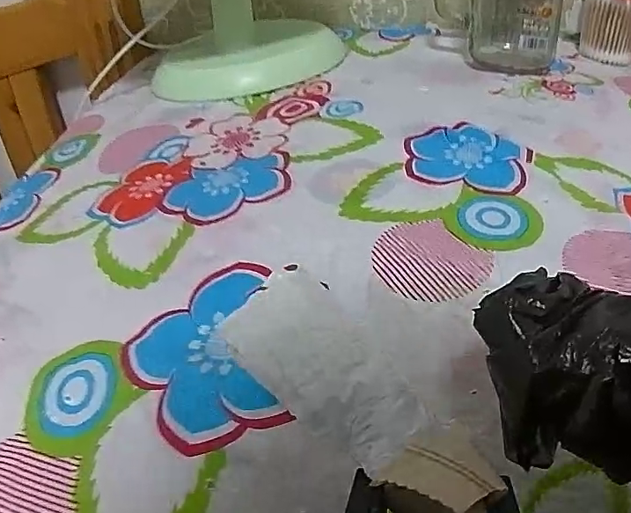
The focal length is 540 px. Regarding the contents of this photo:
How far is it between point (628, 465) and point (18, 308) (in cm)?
26.8

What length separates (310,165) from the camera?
30.8cm

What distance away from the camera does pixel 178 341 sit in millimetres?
213

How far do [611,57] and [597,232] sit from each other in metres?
0.301

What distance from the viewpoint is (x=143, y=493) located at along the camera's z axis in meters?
0.162

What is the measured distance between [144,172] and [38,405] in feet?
0.576

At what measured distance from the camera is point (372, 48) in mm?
474

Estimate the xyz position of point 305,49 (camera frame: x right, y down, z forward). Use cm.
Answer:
(-1.4, -17.2, 42.9)

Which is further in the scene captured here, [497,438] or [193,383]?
[193,383]

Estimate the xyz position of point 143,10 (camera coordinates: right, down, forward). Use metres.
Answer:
(-0.203, -0.279, 0.548)

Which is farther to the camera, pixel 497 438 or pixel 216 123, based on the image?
pixel 216 123

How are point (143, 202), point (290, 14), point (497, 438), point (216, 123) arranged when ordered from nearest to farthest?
point (497, 438) < point (143, 202) < point (216, 123) < point (290, 14)

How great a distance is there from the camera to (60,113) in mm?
625

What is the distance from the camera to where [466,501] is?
91 millimetres

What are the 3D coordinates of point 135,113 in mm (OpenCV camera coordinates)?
(-149, -119, 417)

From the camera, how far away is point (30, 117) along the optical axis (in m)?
0.603

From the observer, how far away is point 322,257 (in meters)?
0.243

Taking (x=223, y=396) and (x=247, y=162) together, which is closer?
(x=223, y=396)

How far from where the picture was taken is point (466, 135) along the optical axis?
321 mm

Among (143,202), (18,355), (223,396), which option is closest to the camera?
(223,396)

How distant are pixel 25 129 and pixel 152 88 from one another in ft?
0.917

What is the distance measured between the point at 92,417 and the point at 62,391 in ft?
0.074

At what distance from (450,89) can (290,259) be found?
0.217 meters
